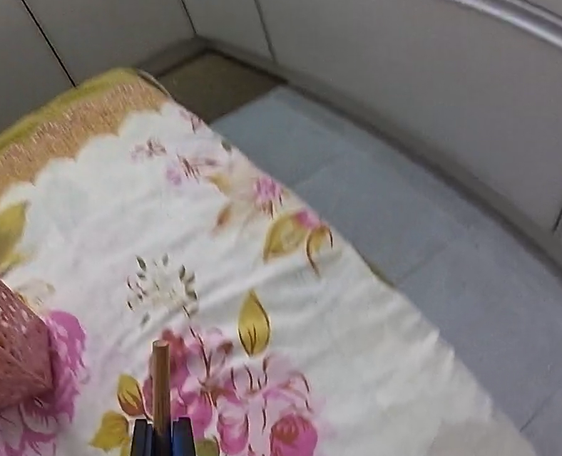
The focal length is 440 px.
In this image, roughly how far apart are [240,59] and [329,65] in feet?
1.422

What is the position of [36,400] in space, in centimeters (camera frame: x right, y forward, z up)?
(-19.1, 28.9, -13.3)

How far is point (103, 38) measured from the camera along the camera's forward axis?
43.50 inches

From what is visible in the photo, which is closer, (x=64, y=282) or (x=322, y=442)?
(x=322, y=442)

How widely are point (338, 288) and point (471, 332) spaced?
0.405 metres

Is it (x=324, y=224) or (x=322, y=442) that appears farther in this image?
(x=324, y=224)

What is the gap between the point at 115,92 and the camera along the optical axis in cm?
59.4

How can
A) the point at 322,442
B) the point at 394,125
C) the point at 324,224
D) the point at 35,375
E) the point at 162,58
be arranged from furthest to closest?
the point at 162,58 > the point at 394,125 > the point at 324,224 > the point at 35,375 > the point at 322,442

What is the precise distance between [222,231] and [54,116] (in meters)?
0.387

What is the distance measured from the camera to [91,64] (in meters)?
1.123

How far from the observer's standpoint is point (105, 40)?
111.0 cm

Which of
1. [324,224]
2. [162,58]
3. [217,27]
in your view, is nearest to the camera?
[324,224]

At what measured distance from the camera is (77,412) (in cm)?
27.8

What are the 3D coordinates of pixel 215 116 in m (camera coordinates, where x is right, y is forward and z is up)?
(-0.154, 1.089, 0.286)

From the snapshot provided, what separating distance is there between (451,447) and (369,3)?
67.4 centimetres

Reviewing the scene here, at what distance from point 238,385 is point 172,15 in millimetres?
1216

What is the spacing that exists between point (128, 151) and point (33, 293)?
7.93 inches

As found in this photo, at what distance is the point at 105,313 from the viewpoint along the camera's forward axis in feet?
1.110

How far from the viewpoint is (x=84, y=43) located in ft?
3.526

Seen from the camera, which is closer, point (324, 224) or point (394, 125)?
point (324, 224)

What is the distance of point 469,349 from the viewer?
59.9 cm

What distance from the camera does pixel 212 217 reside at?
0.390 meters

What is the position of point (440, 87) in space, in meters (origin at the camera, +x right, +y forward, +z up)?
(0.269, 0.666, 0.236)
